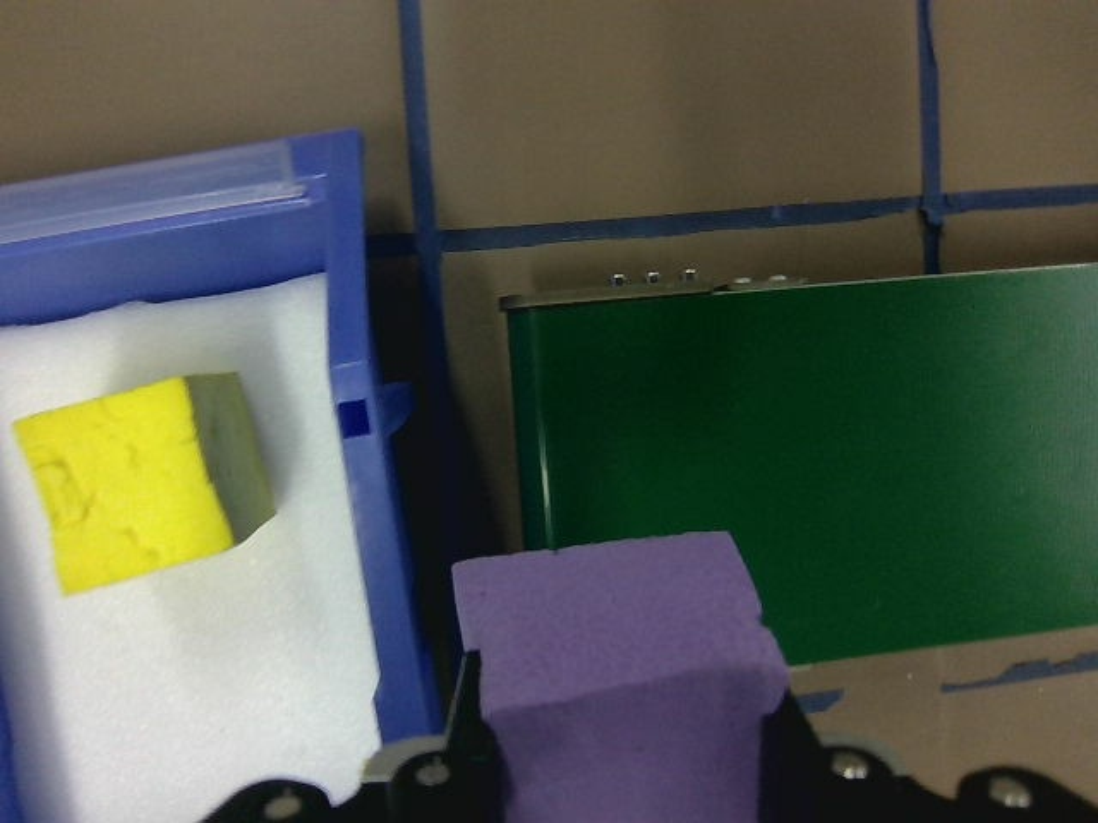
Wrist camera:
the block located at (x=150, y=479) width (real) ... 8 cm
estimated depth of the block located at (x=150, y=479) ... 27 cm
